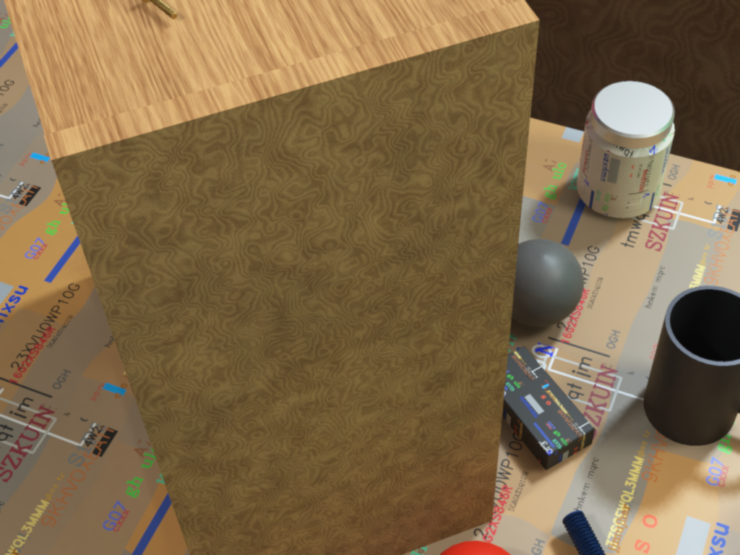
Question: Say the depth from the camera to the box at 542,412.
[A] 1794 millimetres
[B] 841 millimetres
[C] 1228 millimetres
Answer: [B]

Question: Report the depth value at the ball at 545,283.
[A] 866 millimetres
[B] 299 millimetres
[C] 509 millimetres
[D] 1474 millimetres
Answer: [A]

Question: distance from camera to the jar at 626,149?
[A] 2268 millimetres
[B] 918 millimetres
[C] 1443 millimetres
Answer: [B]

